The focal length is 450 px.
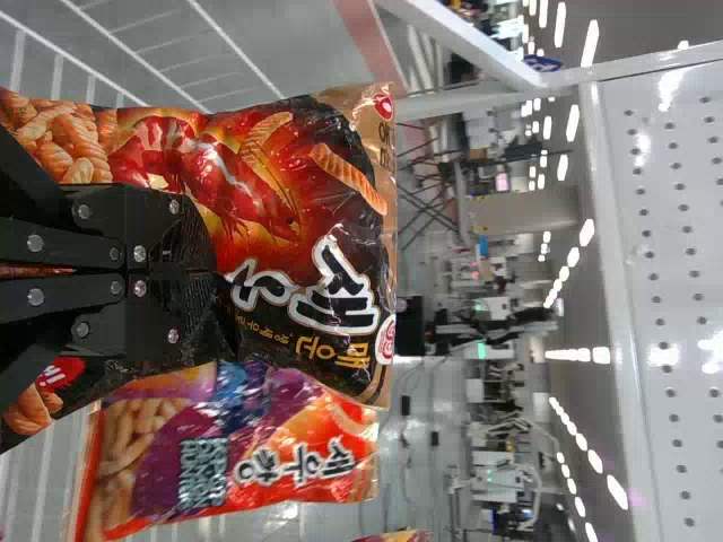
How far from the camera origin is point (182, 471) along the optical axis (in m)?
0.30

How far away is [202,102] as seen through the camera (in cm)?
39.2

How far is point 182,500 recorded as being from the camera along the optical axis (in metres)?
0.30

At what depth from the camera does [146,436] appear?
0.29m

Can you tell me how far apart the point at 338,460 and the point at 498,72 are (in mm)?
321

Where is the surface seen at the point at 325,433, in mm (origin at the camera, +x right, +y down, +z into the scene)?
(-30, 124, 334)

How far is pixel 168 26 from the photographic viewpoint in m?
0.30

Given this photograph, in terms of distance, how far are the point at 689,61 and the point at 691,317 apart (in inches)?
7.54

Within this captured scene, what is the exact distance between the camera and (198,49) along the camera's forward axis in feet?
1.07

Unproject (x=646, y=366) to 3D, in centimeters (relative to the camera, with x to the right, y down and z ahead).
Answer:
(19.3, 6.8, 30.5)

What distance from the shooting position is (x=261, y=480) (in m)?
0.31

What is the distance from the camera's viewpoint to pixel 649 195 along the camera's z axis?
322 millimetres

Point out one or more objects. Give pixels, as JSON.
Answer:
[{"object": "bag", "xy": [284, 202]}]

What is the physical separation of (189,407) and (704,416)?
34.1 centimetres

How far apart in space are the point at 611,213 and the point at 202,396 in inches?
12.65
